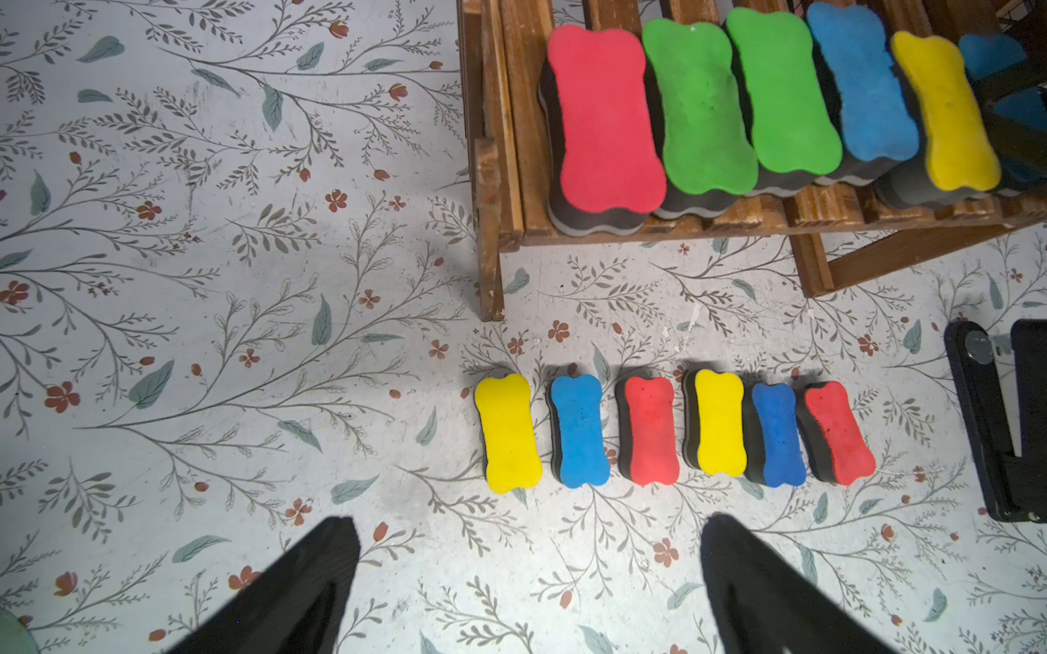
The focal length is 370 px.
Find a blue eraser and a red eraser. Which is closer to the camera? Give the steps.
Blue eraser: at (576, 393), depth ≈ 26.2 cm
Red eraser: at (612, 175), depth ≈ 12.4 cm
Comparison: 12.4 < 26.2
Closer: red eraser
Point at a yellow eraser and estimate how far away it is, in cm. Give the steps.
Position in the image: (503, 396)
Edge pixels: (484, 437), (533, 430)
Apparent span = sqrt((533 - 484)^2 + (437 - 430)^2) = 49 px
Physical span ≈ 3.4 cm
Distance = focal length * physical span / apparent span = 370 * 3.4 / 49 = 25.7 cm
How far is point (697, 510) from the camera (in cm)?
27.4
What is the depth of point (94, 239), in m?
0.255
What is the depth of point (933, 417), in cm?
31.4
